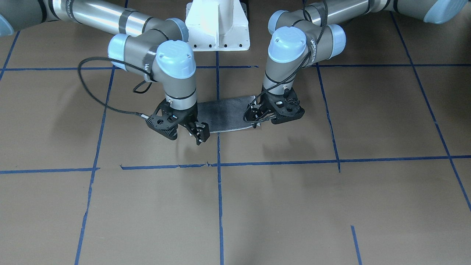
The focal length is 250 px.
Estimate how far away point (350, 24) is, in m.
1.122
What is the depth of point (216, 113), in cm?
90.0
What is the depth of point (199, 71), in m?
0.979
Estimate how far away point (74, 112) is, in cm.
88.7
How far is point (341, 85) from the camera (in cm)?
98.1
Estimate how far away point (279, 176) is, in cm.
82.5
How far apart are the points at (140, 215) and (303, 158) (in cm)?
54.7
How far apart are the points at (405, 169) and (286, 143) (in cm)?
40.4
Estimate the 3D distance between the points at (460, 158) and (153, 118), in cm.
102.3
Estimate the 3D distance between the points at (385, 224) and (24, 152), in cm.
116.1
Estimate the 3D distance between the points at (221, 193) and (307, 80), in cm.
54.4
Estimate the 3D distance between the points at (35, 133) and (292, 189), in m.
0.869
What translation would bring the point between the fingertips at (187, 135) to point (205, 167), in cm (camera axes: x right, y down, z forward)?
5.1, 10.3, 4.5
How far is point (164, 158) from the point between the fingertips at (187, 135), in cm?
12.5
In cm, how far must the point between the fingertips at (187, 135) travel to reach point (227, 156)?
15.1
